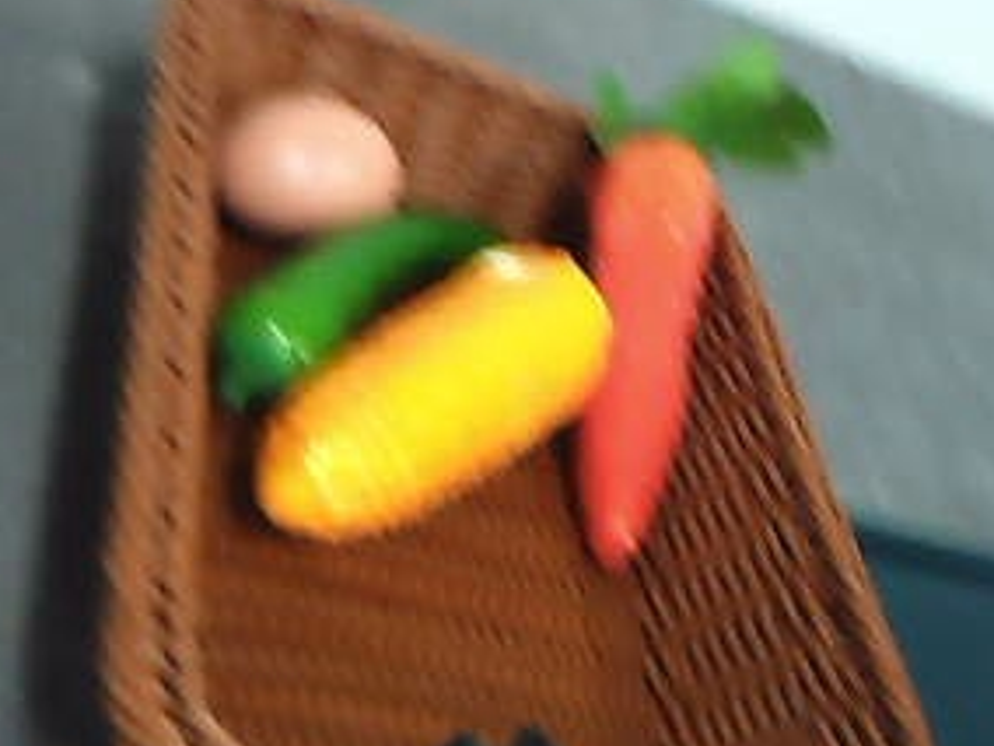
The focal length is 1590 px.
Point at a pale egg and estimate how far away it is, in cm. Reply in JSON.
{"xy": [306, 166], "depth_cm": 45.6}
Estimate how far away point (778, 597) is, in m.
0.42
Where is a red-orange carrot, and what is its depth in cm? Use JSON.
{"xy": [645, 341], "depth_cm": 46.8}
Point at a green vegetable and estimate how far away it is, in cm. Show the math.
Position in the image: (330, 295)
Opposite edges: (308, 245), (365, 325)
Apparent size = √((365 − 308)² + (325 − 245)²) = 98 px
True size ≈ 2.8 cm
Depth = focal length × true size ÷ apparent size = 1590 × 2.8 ÷ 98 = 45.4 cm
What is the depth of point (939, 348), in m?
0.69
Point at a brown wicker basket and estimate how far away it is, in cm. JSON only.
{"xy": [733, 709], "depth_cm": 41.0}
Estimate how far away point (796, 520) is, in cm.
43.2
